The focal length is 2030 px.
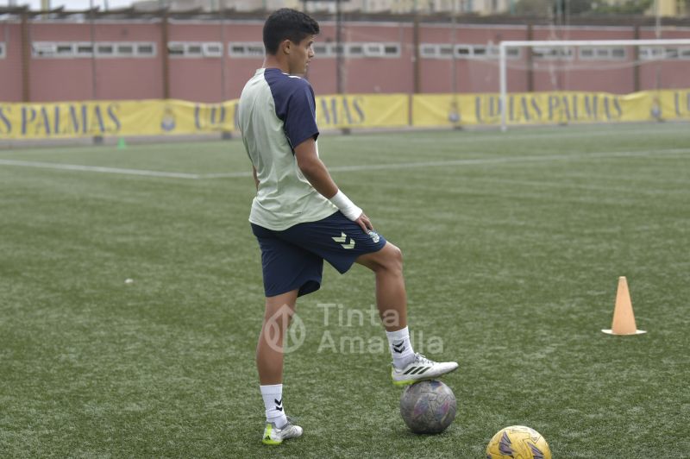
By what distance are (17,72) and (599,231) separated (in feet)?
191

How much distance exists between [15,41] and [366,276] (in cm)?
6196

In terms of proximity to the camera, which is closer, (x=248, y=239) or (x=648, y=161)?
(x=248, y=239)

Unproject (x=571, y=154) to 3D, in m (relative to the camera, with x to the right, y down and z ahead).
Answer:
(5.07, -1.67, 45.34)

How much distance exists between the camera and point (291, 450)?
889 cm

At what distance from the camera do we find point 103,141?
70.8 m

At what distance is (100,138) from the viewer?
2749 inches

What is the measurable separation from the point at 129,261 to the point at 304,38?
11011mm

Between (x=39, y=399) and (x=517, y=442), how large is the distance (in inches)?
135

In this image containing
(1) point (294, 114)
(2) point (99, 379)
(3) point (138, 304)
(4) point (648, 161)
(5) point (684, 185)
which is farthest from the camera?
(4) point (648, 161)

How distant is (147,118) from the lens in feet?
230

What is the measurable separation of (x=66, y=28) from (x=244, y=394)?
229ft

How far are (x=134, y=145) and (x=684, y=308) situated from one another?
53656 mm

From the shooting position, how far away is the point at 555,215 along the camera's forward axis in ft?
81.0

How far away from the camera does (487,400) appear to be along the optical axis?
1016 cm

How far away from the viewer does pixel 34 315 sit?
14984 mm

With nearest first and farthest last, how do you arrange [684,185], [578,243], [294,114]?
[294,114], [578,243], [684,185]

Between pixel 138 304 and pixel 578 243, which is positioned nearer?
pixel 138 304

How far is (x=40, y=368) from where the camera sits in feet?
39.0

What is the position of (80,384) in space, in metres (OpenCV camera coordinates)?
(-1.46, 0.85, 11.18)

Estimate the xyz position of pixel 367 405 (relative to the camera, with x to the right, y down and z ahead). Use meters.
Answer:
(0.11, 0.88, 10.18)

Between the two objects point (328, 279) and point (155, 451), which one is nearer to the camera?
point (155, 451)

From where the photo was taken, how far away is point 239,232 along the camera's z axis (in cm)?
2361
